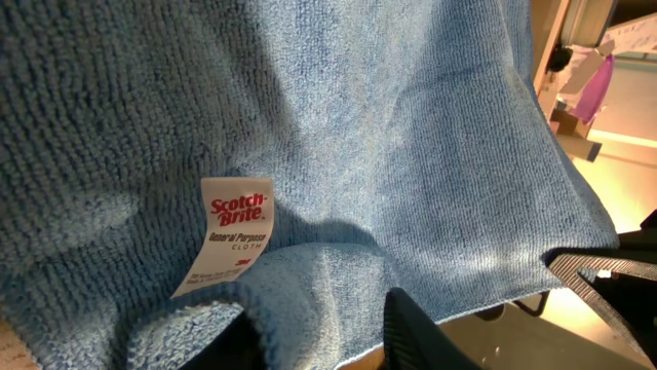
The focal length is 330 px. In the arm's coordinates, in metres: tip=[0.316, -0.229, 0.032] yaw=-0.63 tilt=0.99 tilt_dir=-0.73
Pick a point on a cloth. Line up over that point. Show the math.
Cloth: pixel (354, 99)
Going straight down, the gripper lands at: (266, 270)
Offset right in the picture ≈ 0.073 m
Offset up in the picture ≈ 0.036 m
Picture right, in the arm's axes = (cos(yaw), sin(yaw)) = (cos(-0.63), sin(-0.63)) = (0.808, -0.589)
Picture up, in the arm's axes = (-sin(yaw), cos(yaw)) = (0.589, 0.808)
Move = offset right × picture right + offset up × picture up = 0.073 × (0.808, -0.589) + 0.036 × (0.589, 0.808) = (0.080, -0.014) m
Target = tip + move = (0.316, -0.229) + (0.080, -0.014) = (0.396, -0.243) m
Length of the move = √(0.080² + (-0.014)²) = 0.081 m
Lined up before the move (within 0.02 m)? 0.081 ≥ 0.02, so no
